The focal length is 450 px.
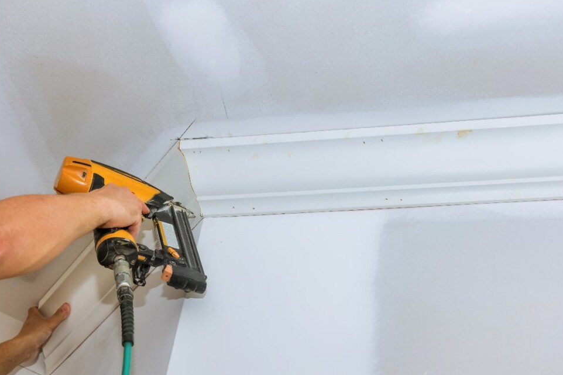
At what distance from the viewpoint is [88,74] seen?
1.05 metres

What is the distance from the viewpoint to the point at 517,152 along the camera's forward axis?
1.10 m

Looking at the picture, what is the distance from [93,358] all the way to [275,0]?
1.11m

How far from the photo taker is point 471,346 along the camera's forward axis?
91 cm

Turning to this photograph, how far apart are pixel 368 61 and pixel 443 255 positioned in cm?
48

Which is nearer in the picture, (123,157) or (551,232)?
(551,232)

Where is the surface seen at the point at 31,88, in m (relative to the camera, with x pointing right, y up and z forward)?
(-0.59, 0.24, 1.08)

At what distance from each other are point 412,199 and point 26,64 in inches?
38.7

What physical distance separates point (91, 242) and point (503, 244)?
3.84 feet

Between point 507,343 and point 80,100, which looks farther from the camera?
point 80,100

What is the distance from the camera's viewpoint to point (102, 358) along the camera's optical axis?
128 cm

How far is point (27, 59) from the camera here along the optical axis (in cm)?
102

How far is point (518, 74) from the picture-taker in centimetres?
97

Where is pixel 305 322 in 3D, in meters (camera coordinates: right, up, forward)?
(0.05, -0.30, 1.02)

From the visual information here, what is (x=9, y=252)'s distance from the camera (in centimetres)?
75

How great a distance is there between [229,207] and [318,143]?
319mm

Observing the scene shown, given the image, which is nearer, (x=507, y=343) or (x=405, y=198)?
(x=507, y=343)

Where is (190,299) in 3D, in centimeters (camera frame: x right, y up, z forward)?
(-22, -28, 111)

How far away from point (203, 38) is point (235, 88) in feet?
0.45

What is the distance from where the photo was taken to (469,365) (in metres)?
0.89

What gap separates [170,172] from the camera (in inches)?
49.8
